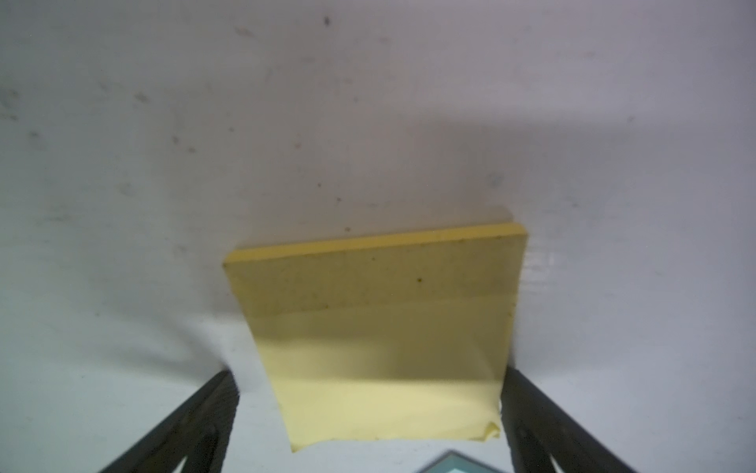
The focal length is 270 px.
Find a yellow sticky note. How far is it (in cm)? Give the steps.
Location: (379, 319)
Endpoints: (260, 354), (511, 329)
Size in the image = sqrt((511 - 260)^2 + (354 - 329)^2) = 252 px
Actual size: about 7.0 cm
Distance = focal length * actual size / size in the image = 270 * 7.0 / 252 = 7.5 cm
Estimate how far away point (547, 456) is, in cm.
8.2
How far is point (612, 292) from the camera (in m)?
0.07
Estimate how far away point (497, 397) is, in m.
0.08
